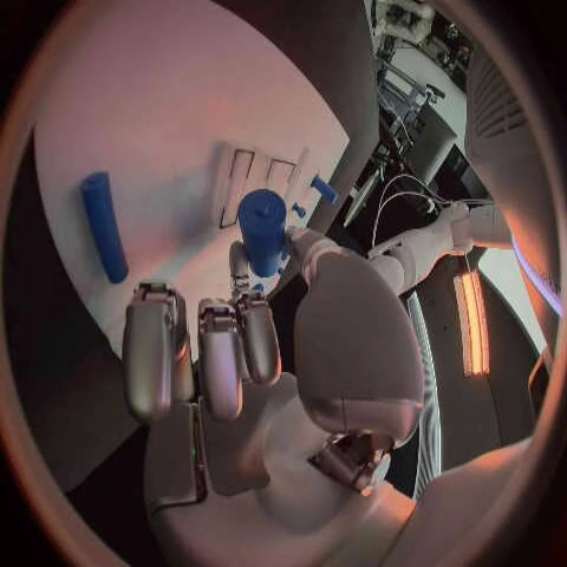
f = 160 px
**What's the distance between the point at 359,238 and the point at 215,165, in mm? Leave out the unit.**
2443

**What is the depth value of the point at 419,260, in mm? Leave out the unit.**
293

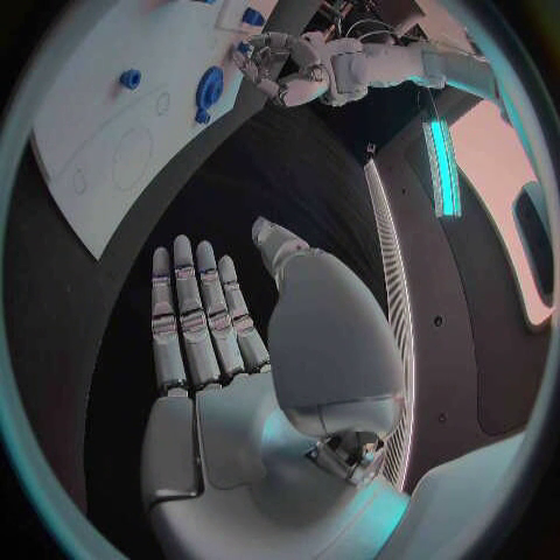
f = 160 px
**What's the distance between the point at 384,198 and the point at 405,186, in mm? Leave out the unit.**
406

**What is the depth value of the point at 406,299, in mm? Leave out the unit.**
1420

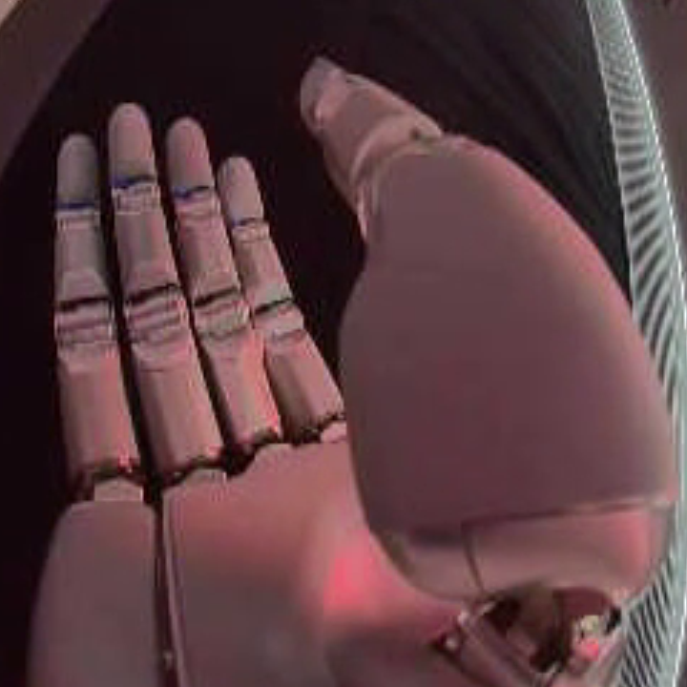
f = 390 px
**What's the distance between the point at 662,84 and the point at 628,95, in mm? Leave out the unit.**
236

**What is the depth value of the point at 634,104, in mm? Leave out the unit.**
1598

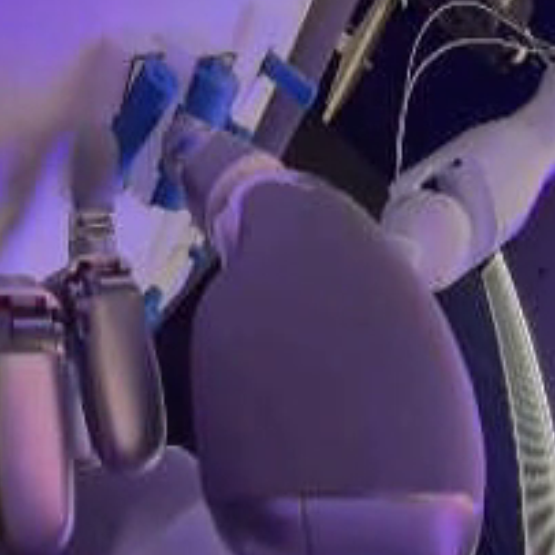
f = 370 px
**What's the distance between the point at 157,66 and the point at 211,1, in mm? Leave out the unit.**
56

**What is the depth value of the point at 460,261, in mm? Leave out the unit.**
392

